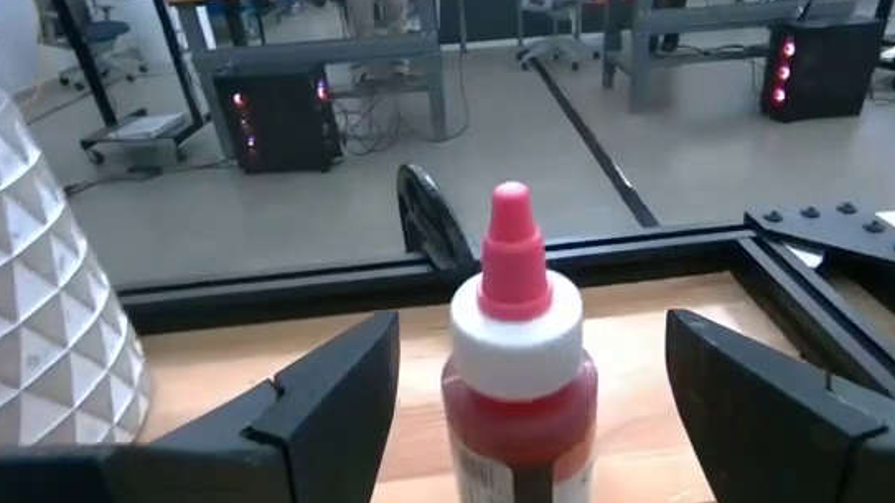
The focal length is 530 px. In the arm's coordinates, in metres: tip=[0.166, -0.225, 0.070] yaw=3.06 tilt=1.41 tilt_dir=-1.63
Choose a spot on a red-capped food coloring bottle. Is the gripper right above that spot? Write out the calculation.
Red-capped food coloring bottle: pixel (518, 370)
Spot straight below the gripper: (539, 330)
Offset right in the picture ≈ -0.005 m
Offset up in the picture ≈ -0.009 m
Picture right, in the arm's axes = (cos(yaw), sin(yaw)) = (cos(3.06), sin(3.06)) = (-0.997, 0.082)
Picture up, in the arm's axes = (-sin(yaw), cos(yaw)) = (-0.082, -0.997)
Move = offset right · picture right + offset up · picture up = -0.005 · (-0.997, 0.082) + (-0.009) · (-0.082, -0.997) = (0.006, 0.009) m
New position = tip + move = (0.166, -0.225) + (0.006, 0.009) = (0.172, -0.216) m
Distance to move = √(0.006² + 0.009²) = 0.011 m
Lined up (within 0.02 m)? 0.011 < 0.02, so yes
